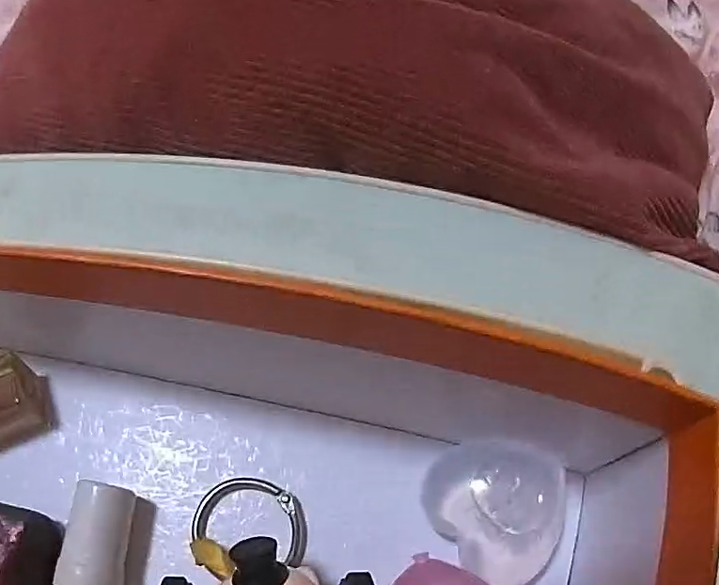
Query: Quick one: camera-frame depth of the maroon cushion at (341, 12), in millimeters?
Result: About 182 mm
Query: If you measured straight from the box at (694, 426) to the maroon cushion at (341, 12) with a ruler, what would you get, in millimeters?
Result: About 160 mm
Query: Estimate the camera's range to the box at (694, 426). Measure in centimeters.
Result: About 10 cm
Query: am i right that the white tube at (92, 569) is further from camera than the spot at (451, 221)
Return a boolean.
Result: False
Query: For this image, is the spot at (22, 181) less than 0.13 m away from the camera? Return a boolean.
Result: False
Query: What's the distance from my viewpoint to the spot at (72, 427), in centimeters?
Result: About 15 cm
